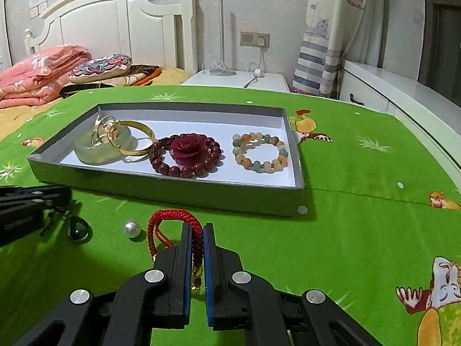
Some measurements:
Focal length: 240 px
(1) If the green cloth located at 368,235 were slid sideways to the farther side edge of the photo, which edge would it reach, left or right?
Solution: left
(2) Does moving the pearl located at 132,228 to the image centre require decreasing its x-coordinate?
Solution: no
